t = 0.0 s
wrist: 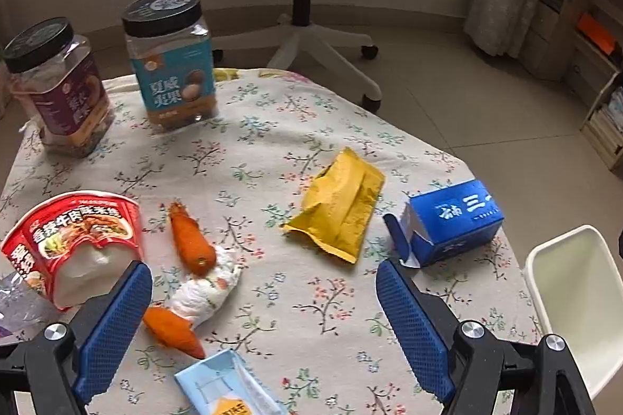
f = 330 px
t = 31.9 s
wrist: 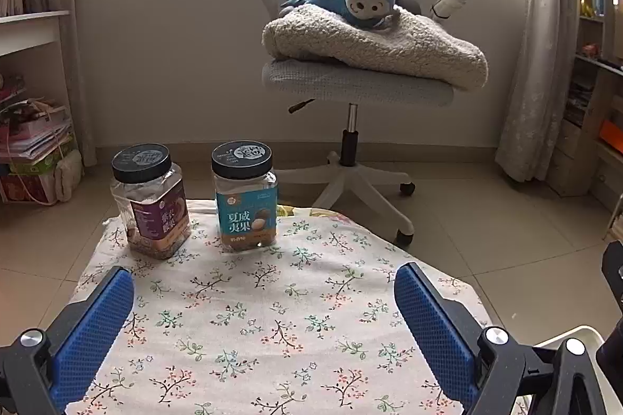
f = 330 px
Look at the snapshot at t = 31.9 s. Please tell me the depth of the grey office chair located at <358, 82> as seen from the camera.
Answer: 67.7 centimetres
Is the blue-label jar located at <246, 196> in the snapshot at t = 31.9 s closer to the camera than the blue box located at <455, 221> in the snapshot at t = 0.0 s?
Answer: no
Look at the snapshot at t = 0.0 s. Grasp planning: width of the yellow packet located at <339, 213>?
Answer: 7.3 centimetres
